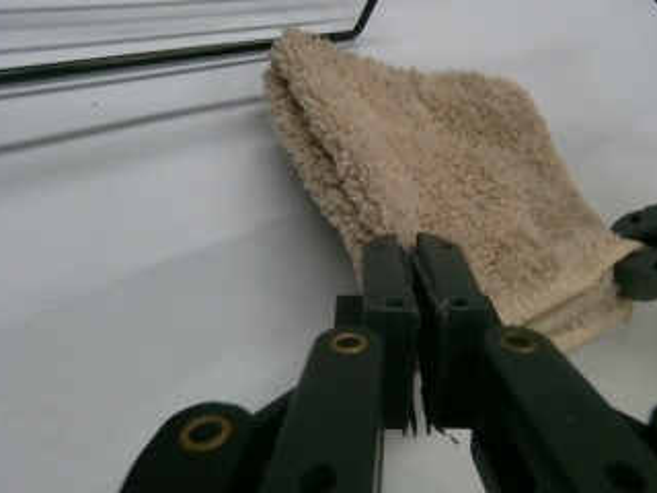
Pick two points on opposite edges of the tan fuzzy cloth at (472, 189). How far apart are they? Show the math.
Physical span ≈ 13.0 cm
Opposite edges: (272, 109), (629, 252)
Span in pixels = √((629 − 272)² + (252 − 109)²) = 385 px
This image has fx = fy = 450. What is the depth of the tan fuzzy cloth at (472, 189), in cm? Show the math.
Depth = focal length × physical span ÷ span in pixels = 450 × 13.0 ÷ 385 = 15.2 cm
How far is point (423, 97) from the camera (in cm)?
18.3
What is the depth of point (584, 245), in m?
0.157
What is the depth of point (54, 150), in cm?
13.3
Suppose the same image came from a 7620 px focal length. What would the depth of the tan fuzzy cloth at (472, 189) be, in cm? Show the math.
Depth = focal length × physical span ÷ span in pixels = 7620 × 13.0 ÷ 385 = 257.3 cm
